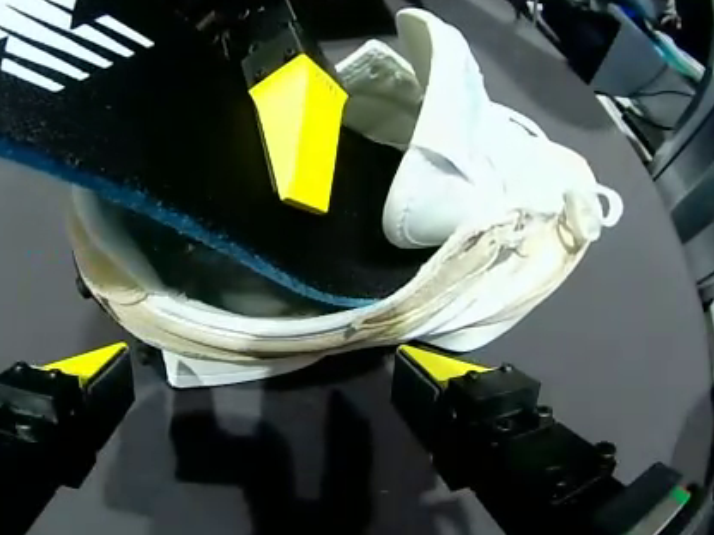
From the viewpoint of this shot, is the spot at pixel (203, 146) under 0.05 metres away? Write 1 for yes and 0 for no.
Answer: 0
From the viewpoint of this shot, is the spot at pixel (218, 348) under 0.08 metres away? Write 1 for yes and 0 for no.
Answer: 0
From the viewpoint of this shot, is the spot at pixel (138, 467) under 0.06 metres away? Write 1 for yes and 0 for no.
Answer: 0
